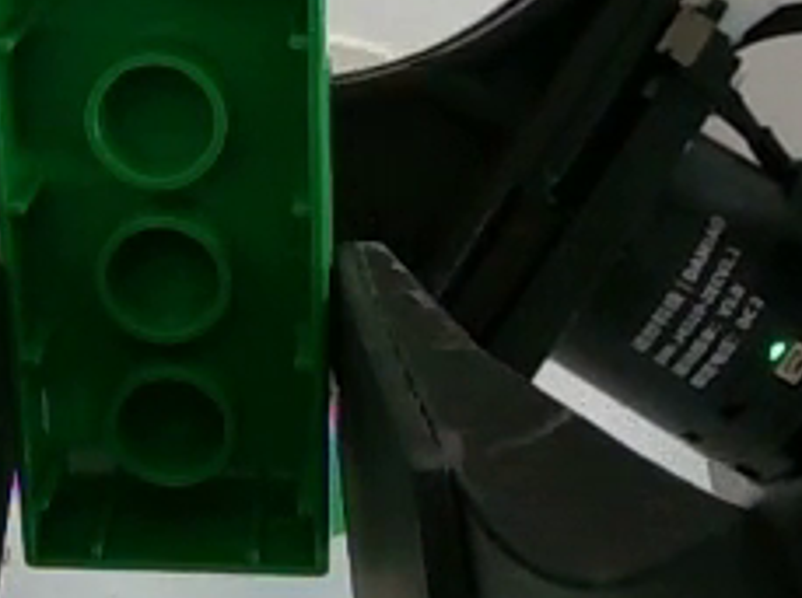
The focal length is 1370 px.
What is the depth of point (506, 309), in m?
0.250
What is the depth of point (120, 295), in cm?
13.5
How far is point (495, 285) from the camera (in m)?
0.250
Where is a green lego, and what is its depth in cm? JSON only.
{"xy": [155, 78], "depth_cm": 13.0}
